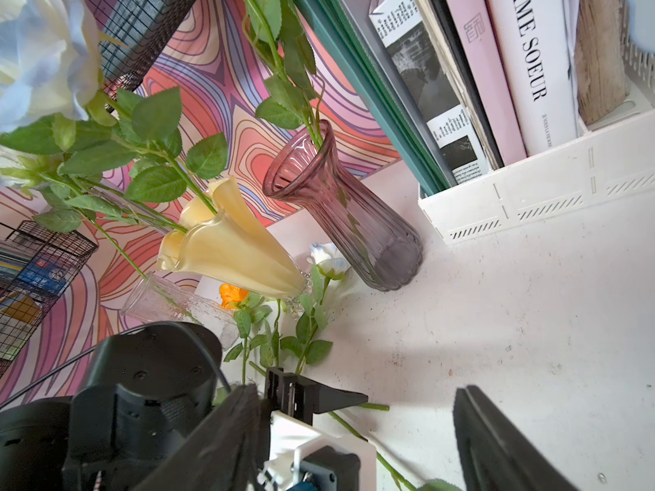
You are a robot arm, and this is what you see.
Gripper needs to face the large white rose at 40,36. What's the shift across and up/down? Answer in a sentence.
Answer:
It needs 0.155 meters to the left and 0.113 meters up.
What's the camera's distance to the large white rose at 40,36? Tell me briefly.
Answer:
0.131 meters.
